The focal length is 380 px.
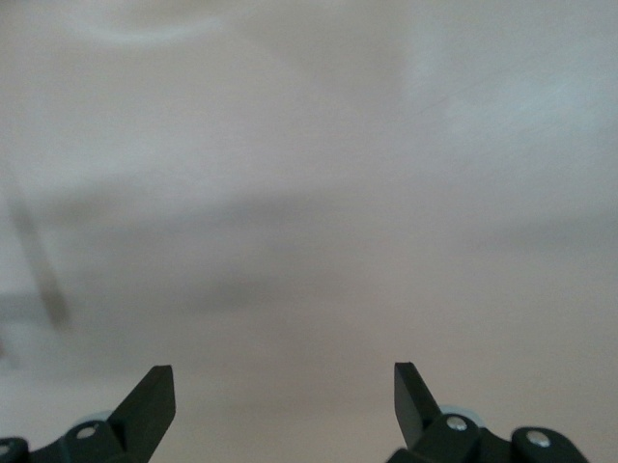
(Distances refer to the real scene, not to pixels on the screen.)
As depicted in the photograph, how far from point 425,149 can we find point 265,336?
0.298m

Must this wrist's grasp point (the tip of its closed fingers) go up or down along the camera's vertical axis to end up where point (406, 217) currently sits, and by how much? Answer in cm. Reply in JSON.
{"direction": "up", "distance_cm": 7.7}

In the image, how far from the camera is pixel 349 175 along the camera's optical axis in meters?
0.422

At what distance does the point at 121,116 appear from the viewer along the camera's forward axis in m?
0.458

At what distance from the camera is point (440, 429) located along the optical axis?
102 millimetres

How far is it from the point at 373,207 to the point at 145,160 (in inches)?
11.29

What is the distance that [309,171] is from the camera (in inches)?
16.90

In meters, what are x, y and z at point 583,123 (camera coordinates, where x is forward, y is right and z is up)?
(0.369, 0.272, 0.109)

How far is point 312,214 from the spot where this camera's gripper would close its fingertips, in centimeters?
28.7

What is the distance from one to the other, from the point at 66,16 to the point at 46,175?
0.198m

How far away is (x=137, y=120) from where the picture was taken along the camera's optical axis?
456 mm

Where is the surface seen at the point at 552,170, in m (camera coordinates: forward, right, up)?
(0.382, 0.249, 0.065)

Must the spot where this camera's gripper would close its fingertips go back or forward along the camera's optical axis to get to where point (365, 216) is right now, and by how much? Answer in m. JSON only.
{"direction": "forward", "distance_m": 0.264}

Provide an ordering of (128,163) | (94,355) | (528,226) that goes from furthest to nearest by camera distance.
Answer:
(94,355), (128,163), (528,226)

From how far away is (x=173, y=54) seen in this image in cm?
43.3

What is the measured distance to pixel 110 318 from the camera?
0.516 m

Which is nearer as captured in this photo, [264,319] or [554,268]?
[554,268]

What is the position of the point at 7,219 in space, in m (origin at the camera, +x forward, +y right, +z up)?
(0.517, -0.425, 0.019)

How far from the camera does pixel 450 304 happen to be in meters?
0.429

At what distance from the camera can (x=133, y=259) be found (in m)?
0.492

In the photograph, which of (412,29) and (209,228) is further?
(209,228)

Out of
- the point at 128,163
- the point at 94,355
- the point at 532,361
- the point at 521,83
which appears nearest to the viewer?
the point at 521,83

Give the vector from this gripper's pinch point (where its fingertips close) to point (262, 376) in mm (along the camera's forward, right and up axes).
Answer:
(328, -54, -130)

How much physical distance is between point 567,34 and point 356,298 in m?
0.345

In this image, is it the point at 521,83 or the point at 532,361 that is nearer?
the point at 521,83

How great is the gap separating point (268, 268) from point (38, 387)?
1.384 feet
